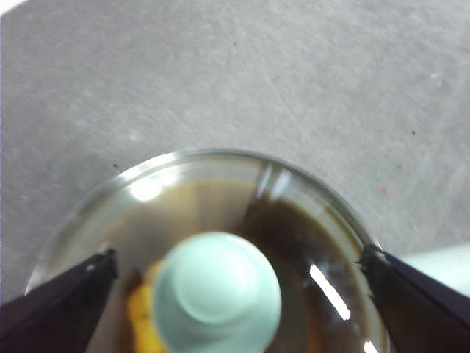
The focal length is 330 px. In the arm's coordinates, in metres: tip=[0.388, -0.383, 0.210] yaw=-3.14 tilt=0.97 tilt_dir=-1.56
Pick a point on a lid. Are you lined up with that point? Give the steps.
Lid: pixel (294, 221)
Where the gripper would land, going straight down: (243, 257)
Offset right in the image ≈ 0.025 m
Offset up in the image ≈ 0.030 m
Image right, in the arm's axes = (cos(yaw), sin(yaw)) = (cos(-3.14), sin(-3.14)) = (-1.000, -0.002)
Image up, in the arm's axes = (-sin(yaw), cos(yaw)) = (0.002, -1.000)
Move = offset right × image right + offset up × image up = 0.025 × (-1.000, -0.002) + 0.030 × (0.002, -1.000) = (-0.025, -0.030) m
New position = tip + move = (0.388, -0.383) + (-0.025, -0.030) = (0.363, -0.413) m
Distance to move = √((-0.025)² + (-0.030)²) = 0.039 m
Lined up (within 0.02 m)? 0.039 ≥ 0.02, so no
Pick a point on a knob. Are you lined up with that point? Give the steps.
Knob: pixel (218, 295)
Where the gripper would land, going straight down: (243, 257)
Offset right in the image ≈ -0.008 m
Offset up in the image ≈ -0.016 m
Image right, in the arm's axes = (cos(yaw), sin(yaw)) = (cos(-3.14), sin(-3.14)) = (-1.000, -0.002)
Image up, in the arm's axes = (-sin(yaw), cos(yaw)) = (0.002, -1.000)
Move = offset right × image right + offset up × image up = -0.008 × (-1.000, -0.002) + (-0.016) × (0.002, -1.000) = (0.008, 0.016) m
New position = tip + move = (0.388, -0.383) + (0.008, 0.016) = (0.396, -0.367) m
Distance to move = √(0.008² + 0.016²) = 0.018 m
Lined up (within 0.02 m)? 0.018 < 0.02, so yes
